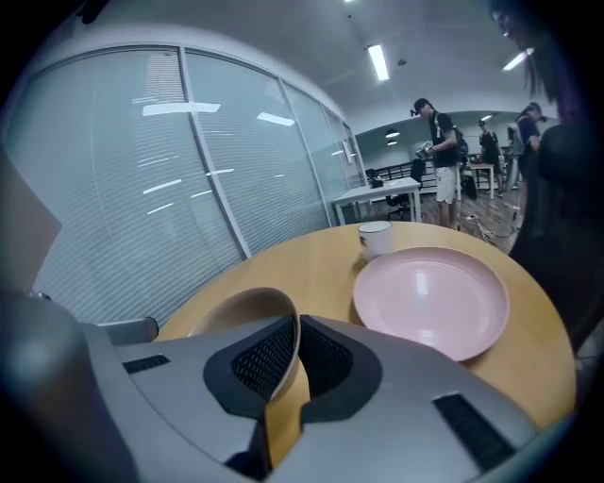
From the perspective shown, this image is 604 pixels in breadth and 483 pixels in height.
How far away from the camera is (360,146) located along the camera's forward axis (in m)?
3.91

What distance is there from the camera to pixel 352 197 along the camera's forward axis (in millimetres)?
1581

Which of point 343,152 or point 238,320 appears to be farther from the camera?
point 343,152

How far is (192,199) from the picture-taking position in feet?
1.92

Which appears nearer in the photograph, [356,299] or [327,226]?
[356,299]

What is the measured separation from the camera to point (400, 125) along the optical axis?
2973 millimetres

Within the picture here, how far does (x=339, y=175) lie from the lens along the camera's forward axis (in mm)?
2049

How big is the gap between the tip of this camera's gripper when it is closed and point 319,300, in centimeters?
19.7

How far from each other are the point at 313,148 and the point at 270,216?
3.691ft

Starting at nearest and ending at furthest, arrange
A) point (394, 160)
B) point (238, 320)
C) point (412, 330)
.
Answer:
point (238, 320) → point (412, 330) → point (394, 160)

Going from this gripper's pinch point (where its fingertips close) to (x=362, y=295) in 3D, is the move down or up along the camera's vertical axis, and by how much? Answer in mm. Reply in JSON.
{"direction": "down", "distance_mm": 38}

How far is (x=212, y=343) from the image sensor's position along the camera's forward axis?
0.213ft

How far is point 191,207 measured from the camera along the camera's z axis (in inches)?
22.81

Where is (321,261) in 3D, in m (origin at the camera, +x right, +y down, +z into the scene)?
(0.067, 0.054, 0.441)

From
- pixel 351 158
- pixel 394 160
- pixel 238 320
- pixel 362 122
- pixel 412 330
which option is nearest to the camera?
pixel 238 320

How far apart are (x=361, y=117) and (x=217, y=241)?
476.8cm

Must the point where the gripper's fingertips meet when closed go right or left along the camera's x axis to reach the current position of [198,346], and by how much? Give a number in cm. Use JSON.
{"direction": "left", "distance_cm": 5.2}

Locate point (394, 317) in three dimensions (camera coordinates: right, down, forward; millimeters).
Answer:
(148, 115, 186)

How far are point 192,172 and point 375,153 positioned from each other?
16.848 feet

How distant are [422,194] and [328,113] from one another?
11.503 ft

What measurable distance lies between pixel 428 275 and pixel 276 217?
938 millimetres

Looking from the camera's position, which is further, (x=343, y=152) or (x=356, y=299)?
(x=343, y=152)

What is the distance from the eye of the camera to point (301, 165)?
50.41 inches

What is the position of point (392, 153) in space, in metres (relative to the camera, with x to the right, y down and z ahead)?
(2.925, -2.904, 3.603)

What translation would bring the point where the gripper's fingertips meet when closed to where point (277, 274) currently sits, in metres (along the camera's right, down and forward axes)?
(-0.064, 0.046, 0.347)

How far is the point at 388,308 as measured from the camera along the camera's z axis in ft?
0.68

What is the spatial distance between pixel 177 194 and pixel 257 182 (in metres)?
0.50
